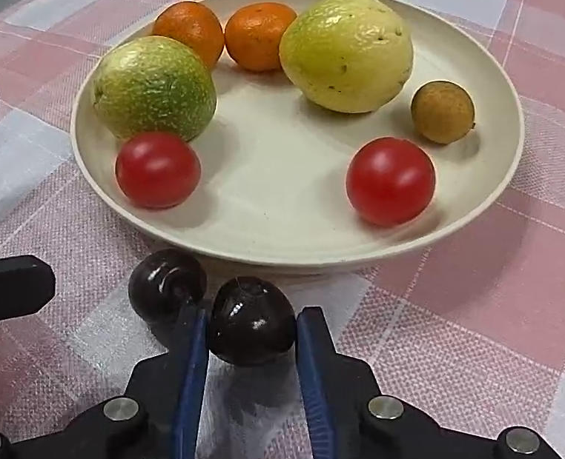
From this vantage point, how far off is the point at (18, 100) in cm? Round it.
Roughly 24 cm

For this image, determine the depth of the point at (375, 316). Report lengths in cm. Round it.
Roughly 15 cm

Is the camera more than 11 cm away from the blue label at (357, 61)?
I don't see any blue label in this image.

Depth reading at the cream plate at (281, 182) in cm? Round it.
Roughly 19 cm

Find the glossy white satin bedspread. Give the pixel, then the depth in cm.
No glossy white satin bedspread in view, so I can't say.

